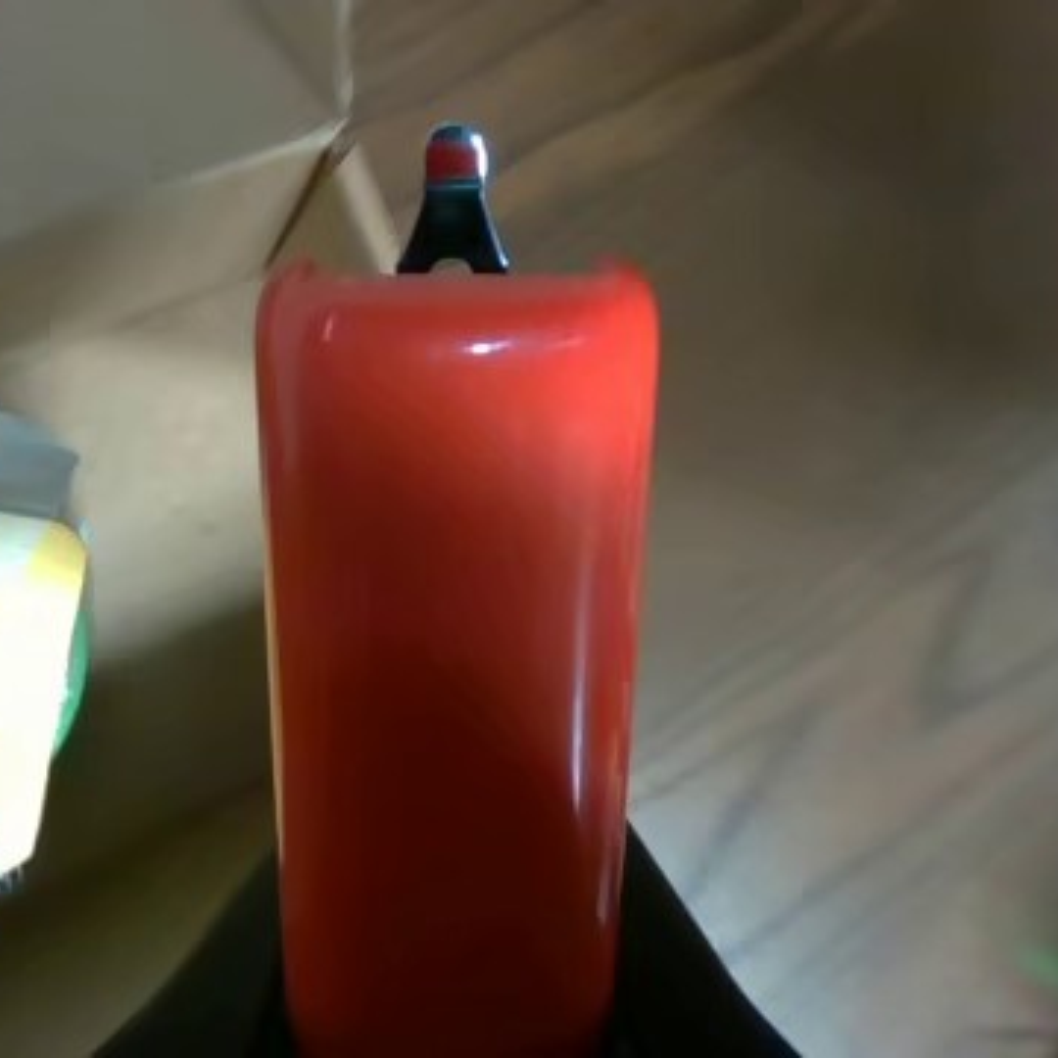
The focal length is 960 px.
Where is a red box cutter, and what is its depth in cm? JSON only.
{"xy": [456, 386], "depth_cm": 5.3}
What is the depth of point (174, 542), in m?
0.26
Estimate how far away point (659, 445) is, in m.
0.30
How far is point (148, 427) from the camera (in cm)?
25.3
